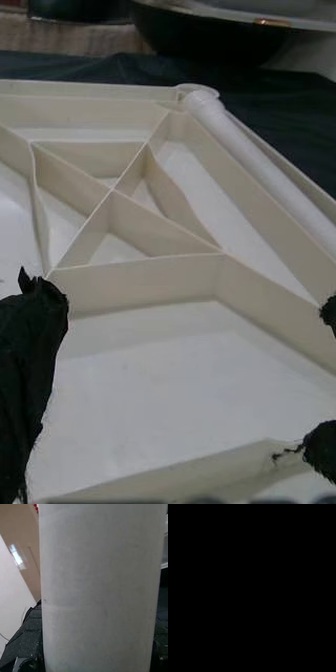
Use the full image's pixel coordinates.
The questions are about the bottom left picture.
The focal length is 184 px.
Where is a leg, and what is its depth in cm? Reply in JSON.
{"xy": [102, 586], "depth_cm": 5.2}
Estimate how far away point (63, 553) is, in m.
0.054
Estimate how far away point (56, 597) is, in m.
0.056
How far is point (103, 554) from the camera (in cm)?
5.2
